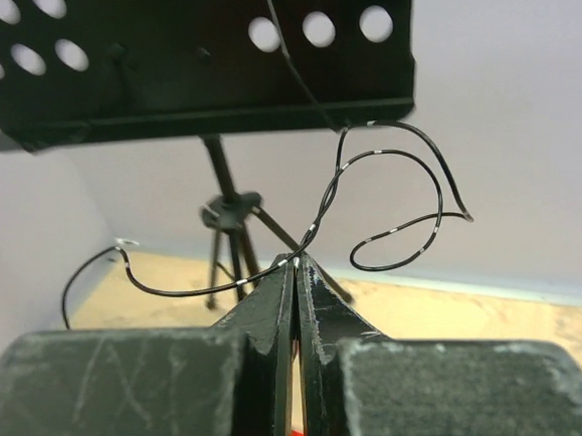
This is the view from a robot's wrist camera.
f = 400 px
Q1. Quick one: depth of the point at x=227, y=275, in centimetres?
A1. Roughly 80.1 centimetres.

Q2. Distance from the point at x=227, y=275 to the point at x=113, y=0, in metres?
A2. It comes to 0.570 metres.

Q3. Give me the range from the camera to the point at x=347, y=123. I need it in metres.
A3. I'd say 0.322 metres.

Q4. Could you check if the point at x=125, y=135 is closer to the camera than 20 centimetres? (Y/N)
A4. N

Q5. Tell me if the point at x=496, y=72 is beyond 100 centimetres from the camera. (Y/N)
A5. N

